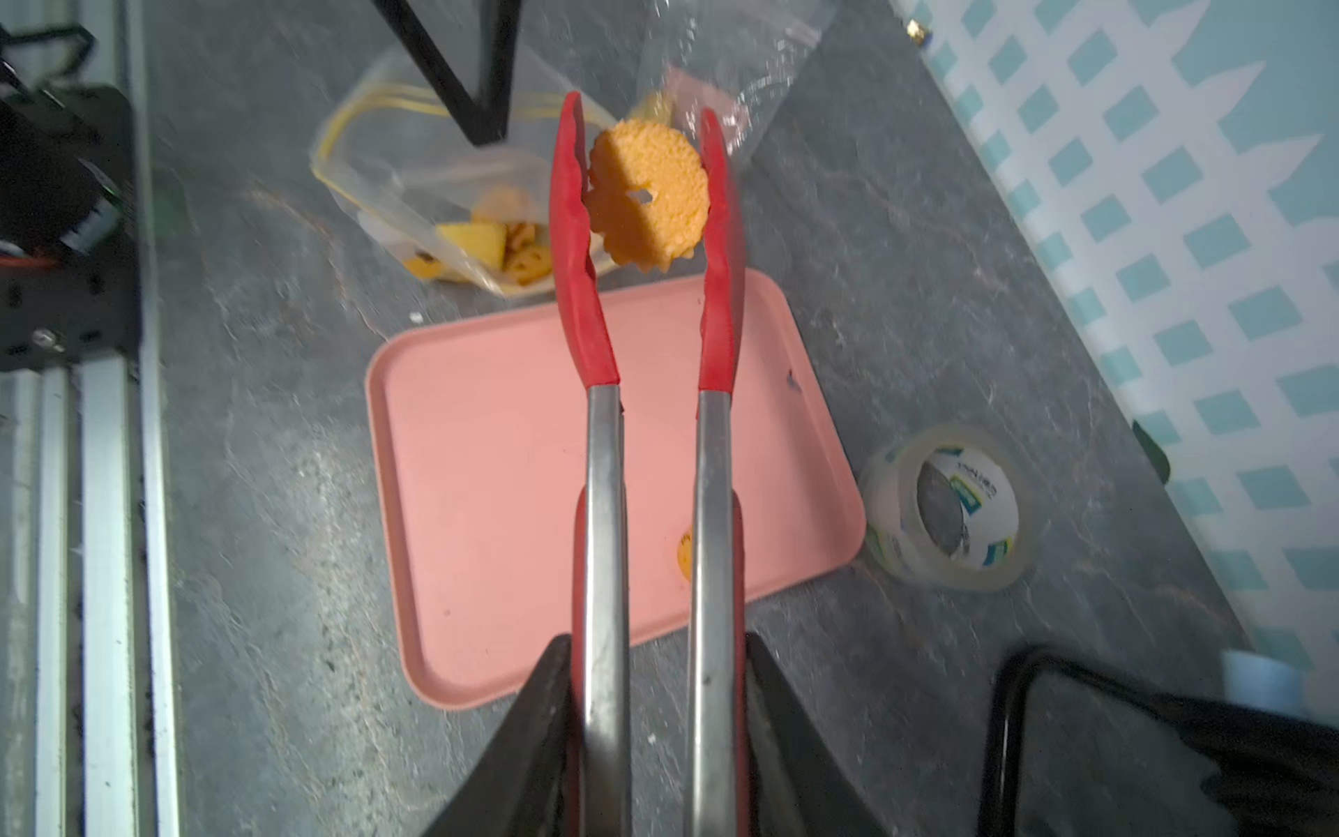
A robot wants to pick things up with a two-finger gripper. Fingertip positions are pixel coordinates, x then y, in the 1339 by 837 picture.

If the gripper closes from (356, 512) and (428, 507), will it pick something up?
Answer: Yes

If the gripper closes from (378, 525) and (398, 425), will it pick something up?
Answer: No

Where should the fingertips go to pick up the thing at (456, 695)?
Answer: [[358, 475], [421, 478]]

